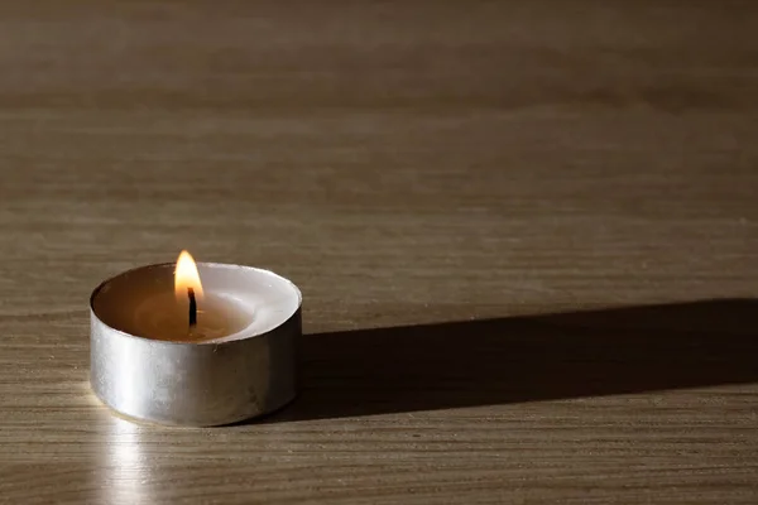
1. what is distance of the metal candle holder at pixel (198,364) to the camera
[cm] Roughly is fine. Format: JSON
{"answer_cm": 33}
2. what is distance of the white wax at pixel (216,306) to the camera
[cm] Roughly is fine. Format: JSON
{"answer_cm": 36}
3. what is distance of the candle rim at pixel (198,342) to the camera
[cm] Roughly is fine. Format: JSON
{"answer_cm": 34}
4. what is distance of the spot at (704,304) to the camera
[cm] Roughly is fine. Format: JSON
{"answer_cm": 40}
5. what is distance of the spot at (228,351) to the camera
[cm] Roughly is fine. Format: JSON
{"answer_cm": 33}
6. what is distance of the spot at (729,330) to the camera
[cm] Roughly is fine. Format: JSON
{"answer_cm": 39}
